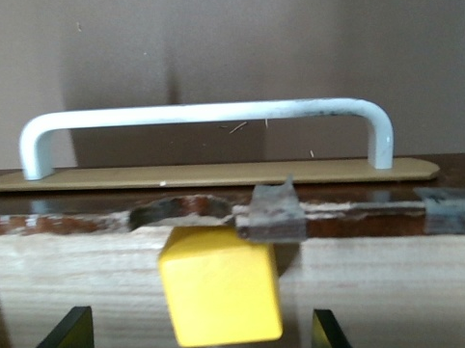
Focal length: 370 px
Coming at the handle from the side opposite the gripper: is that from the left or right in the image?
left
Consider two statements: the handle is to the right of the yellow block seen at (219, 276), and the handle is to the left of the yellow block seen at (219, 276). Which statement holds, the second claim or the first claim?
the second claim
